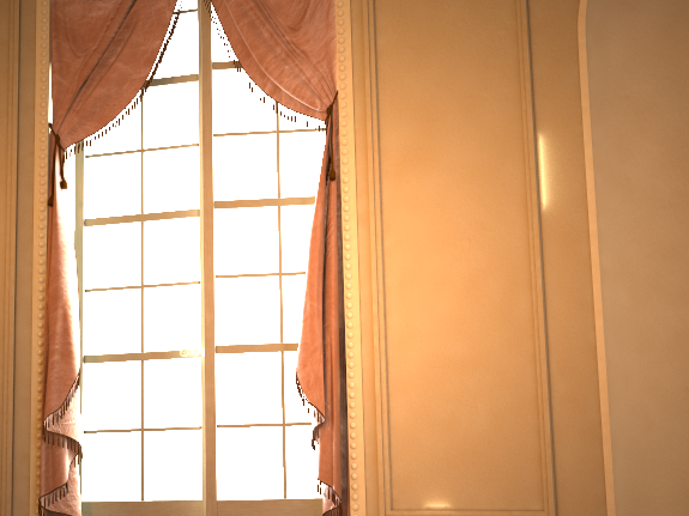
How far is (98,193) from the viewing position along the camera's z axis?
482 cm

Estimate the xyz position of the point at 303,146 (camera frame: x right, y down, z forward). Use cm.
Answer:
(-18, -48, 457)

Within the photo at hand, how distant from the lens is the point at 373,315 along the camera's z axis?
161 inches

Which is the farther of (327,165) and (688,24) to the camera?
(327,165)

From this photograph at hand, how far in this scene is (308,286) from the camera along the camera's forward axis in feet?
13.6

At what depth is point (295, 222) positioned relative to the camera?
451 centimetres

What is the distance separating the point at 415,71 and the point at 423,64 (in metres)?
0.04

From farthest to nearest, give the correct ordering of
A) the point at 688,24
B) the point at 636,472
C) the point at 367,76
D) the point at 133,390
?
1. the point at 133,390
2. the point at 367,76
3. the point at 688,24
4. the point at 636,472

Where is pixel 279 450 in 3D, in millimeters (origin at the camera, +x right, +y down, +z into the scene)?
(-266, 794, 4338)

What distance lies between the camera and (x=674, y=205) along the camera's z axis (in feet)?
12.4

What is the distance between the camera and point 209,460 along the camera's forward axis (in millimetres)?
4330

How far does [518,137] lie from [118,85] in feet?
5.89

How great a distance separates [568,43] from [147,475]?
2462 mm

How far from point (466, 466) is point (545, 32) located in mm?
1585

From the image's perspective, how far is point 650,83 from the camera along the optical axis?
384 cm

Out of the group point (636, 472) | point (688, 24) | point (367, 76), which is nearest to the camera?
point (636, 472)

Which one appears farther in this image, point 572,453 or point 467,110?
point 467,110

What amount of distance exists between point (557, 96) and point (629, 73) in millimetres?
276

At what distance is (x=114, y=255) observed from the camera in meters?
4.74

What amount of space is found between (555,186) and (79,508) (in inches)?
91.8

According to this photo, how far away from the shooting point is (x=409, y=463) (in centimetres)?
394

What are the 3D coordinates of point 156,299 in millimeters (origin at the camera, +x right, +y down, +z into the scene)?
(-828, 185, 4657)

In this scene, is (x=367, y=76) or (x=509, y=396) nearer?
(x=509, y=396)
